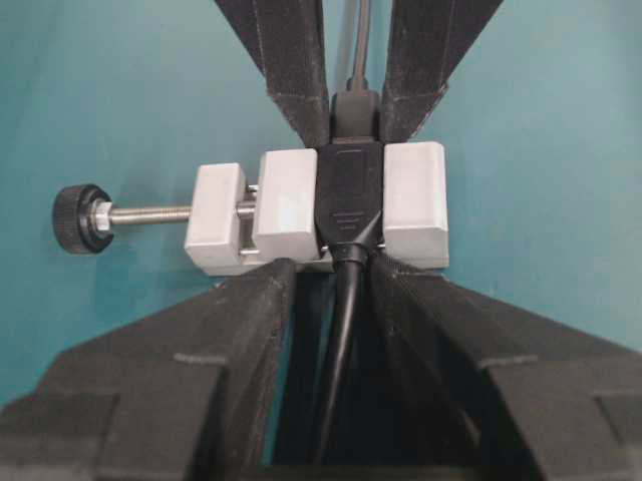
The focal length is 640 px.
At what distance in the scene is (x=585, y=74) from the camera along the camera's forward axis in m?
0.18

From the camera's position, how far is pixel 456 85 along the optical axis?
18.8 cm

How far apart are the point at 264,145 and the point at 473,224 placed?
0.216ft

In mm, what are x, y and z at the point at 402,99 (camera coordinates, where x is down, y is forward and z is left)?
(-31, 143, -21)

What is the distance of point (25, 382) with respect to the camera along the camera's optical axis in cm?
17.0

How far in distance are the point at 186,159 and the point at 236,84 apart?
0.03 metres

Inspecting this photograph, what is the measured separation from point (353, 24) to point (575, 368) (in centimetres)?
15.6

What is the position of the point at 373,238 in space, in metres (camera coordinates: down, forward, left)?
(0.001, 0.164, -0.016)

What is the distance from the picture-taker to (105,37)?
0.23 metres

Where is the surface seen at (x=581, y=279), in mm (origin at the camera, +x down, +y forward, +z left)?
(10, 155, -66)

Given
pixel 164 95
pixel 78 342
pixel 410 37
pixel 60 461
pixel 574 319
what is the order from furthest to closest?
1. pixel 164 95
2. pixel 78 342
3. pixel 574 319
4. pixel 410 37
5. pixel 60 461

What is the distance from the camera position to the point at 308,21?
125mm

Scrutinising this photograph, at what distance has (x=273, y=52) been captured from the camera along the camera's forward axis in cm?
13.2

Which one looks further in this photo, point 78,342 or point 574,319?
point 78,342

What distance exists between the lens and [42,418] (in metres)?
0.07

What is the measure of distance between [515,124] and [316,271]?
70 millimetres

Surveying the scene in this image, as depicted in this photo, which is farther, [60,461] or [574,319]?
[574,319]

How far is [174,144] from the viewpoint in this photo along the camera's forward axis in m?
0.20

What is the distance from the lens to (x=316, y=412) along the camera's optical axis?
0.16 m

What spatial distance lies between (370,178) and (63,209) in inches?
3.11

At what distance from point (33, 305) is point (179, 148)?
6.2cm

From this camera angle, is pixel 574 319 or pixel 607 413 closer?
pixel 607 413

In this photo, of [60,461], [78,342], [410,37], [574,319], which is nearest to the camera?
[60,461]
